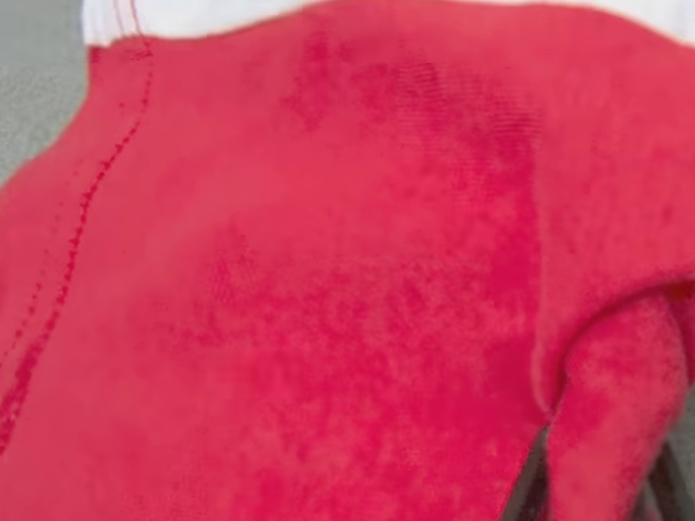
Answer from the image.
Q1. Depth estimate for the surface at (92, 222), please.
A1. Roughly 16.5 cm

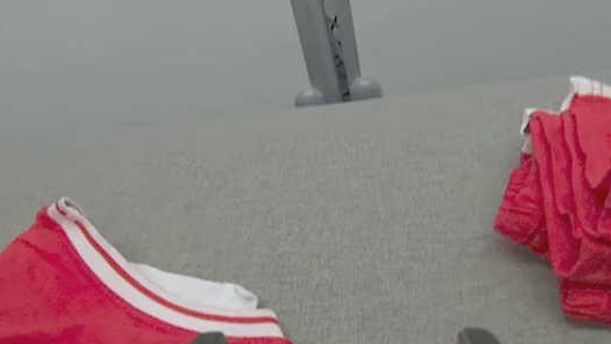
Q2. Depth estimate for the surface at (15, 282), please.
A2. Roughly 29.3 cm

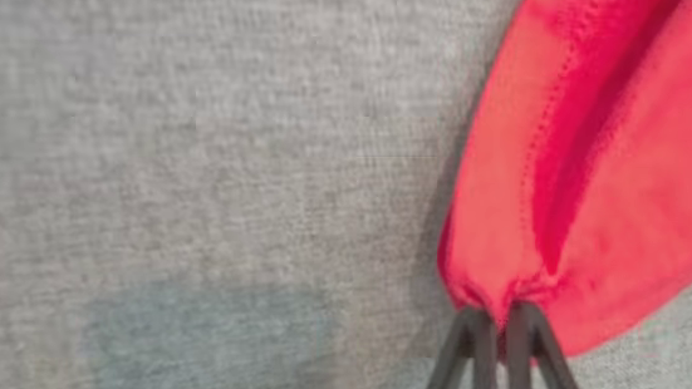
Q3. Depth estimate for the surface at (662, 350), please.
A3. Roughly 12.6 cm

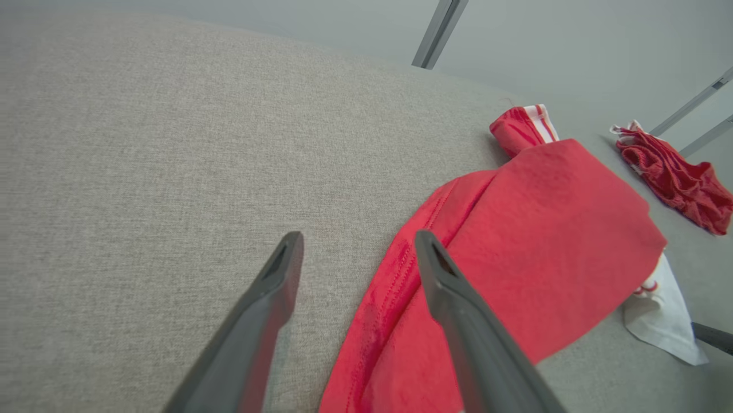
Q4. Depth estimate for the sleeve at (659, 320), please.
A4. Roughly 21.9 cm

